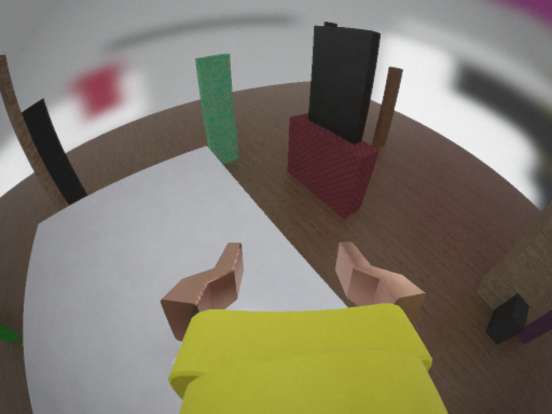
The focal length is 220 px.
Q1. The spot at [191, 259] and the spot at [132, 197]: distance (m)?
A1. around 0.317 metres

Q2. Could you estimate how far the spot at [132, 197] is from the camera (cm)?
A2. around 55.0 centimetres

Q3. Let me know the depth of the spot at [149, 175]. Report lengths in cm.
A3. around 62.9 centimetres

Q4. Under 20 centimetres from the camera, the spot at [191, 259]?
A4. no

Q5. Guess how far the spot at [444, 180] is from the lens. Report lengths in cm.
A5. around 206.5 centimetres

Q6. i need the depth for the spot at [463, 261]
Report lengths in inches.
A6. around 50.6 inches

